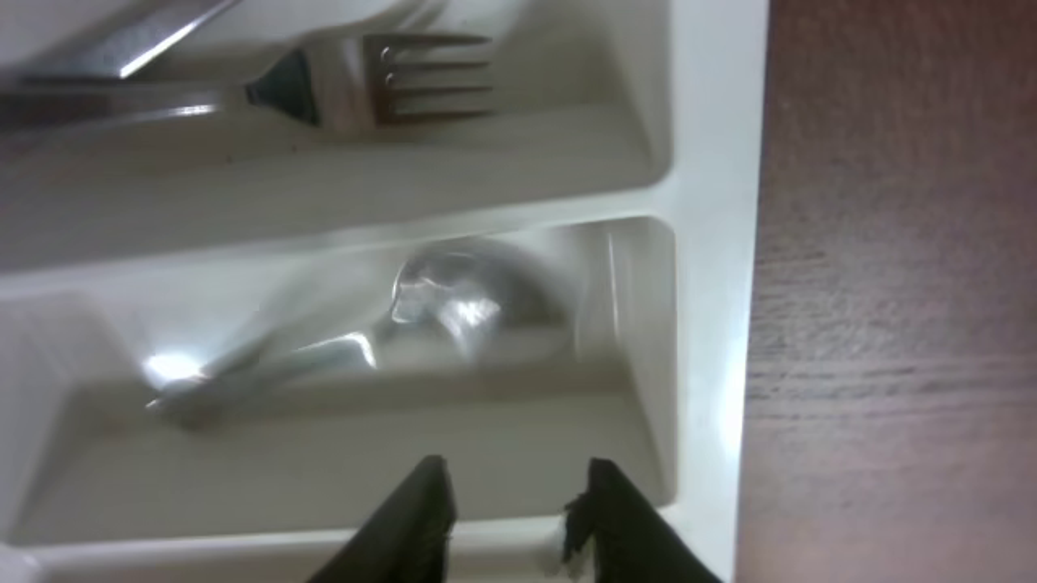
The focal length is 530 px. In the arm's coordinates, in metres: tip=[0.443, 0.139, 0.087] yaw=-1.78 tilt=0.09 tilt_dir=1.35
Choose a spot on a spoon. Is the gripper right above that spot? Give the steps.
Spoon: at (470, 293)
Where the gripper would land: (538, 282)
Offset right in the image ≈ -0.022 m
Offset up in the image ≈ -0.005 m
Image right, in the arm's axes = (cos(yaw), sin(yaw)) = (cos(-1.78), sin(-1.78)) = (-0.208, -0.978)
Image up, in the arm's axes = (-sin(yaw), cos(yaw)) = (0.978, -0.208)
Move = offset right × image right + offset up × image up = -0.022 × (-0.208, -0.978) + (-0.005) × (0.978, -0.208) = (0.000, 0.023) m
Target = tip + move = (0.443, 0.139) + (0.000, 0.023) = (0.443, 0.162) m
Length of the move = √(0.000² + 0.023²) = 0.023 m
Lined up (within 0.02 m)? 0.023 ≥ 0.02, so no
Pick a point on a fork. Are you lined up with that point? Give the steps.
Fork: at (344, 83)
Where the gripper would land: (538, 282)
Offset right in the image ≈ -0.055 m
Offset up in the image ≈ 0.063 m
Image right, in the arm's axes = (cos(yaw), sin(yaw)) = (cos(-1.78), sin(-1.78)) = (-0.208, -0.978)
Image up, in the arm's axes = (-sin(yaw), cos(yaw)) = (0.978, -0.208)
Move = offset right × image right + offset up × image up = -0.055 × (-0.208, -0.978) + 0.063 × (0.978, -0.208) = (0.073, 0.041) m
Target = tip + move = (0.443, 0.139) + (0.073, 0.041) = (0.516, 0.180) m
Length of the move = √(0.073² + 0.041²) = 0.084 m
Lined up (within 0.02 m)? 0.084 ≥ 0.02, so no
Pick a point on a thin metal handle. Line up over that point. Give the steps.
Thin metal handle: at (127, 47)
Where the gripper would land: (538, 282)
Offset right in the image ≈ -0.118 m
Offset up in the image ≈ 0.072 m
Image right, in the arm's axes = (cos(yaw), sin(yaw)) = (cos(-1.78), sin(-1.78)) = (-0.208, -0.978)
Image up, in the arm's axes = (-sin(yaw), cos(yaw)) = (0.978, -0.208)
Move = offset right × image right + offset up × image up = -0.118 × (-0.208, -0.978) + 0.072 × (0.978, -0.208) = (0.095, 0.100) m
Target = tip + move = (0.443, 0.139) + (0.095, 0.100) = (0.538, 0.239) m
Length of the move = √(0.095² + 0.100²) = 0.138 m
Lined up to begin with (within 0.02 m)? 0.138 ≥ 0.02, so no
